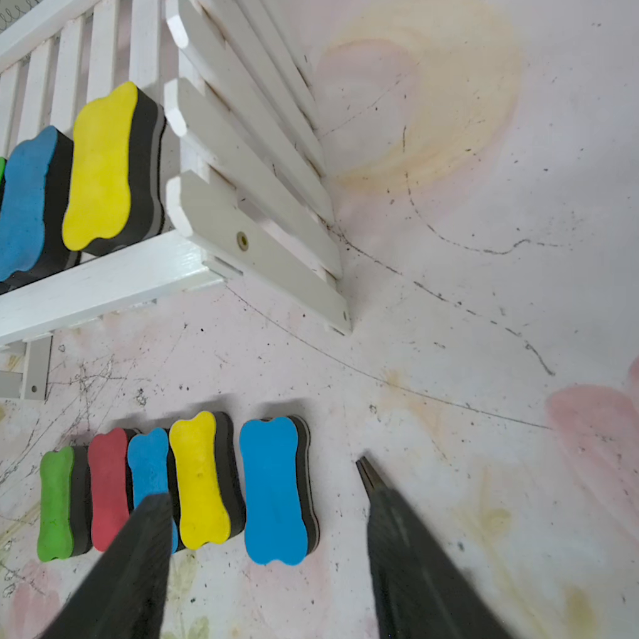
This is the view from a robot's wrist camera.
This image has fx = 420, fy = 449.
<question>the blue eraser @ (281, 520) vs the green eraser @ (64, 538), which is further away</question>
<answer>For the blue eraser @ (281, 520) versus the green eraser @ (64, 538), the deeper object is the green eraser.</answer>
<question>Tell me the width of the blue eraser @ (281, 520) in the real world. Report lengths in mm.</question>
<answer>The breadth of the blue eraser @ (281, 520) is about 36mm.</answer>
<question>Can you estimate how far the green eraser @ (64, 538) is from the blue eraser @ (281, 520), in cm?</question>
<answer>The Euclidean distance from the blue eraser @ (281, 520) to the green eraser @ (64, 538) measures 17.3cm.</answer>
